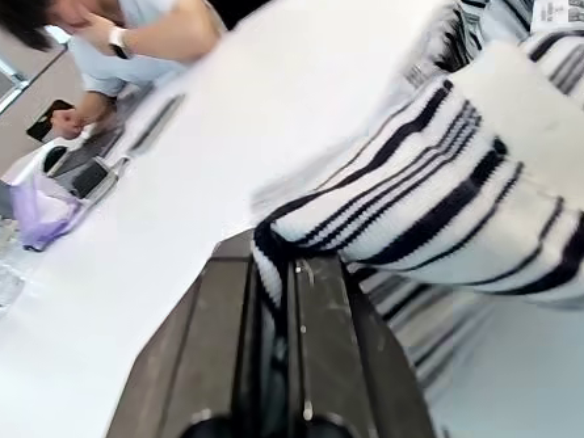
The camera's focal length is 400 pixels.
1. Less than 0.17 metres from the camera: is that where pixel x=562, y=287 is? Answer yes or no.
Yes
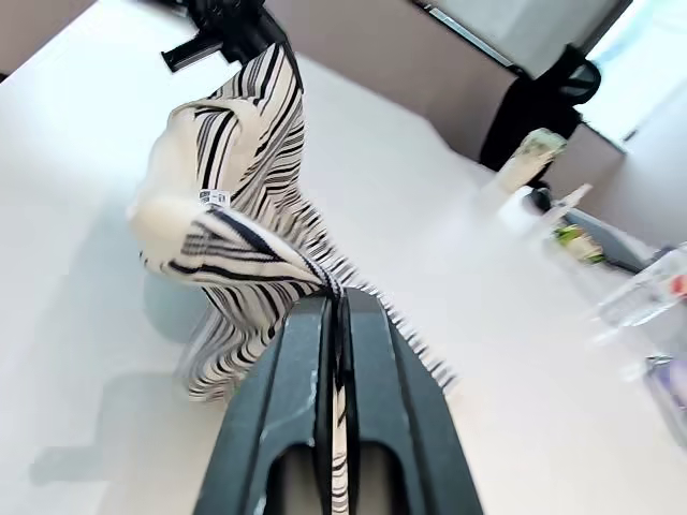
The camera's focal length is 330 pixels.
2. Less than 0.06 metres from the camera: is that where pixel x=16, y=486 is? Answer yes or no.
No
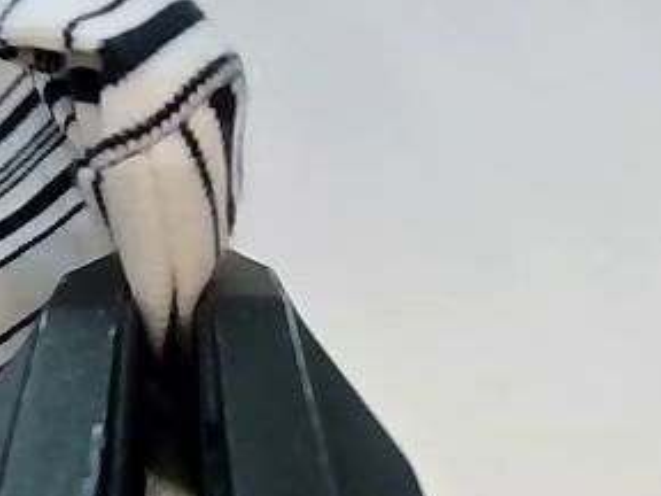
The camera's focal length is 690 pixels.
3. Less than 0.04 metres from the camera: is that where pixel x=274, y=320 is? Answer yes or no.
No
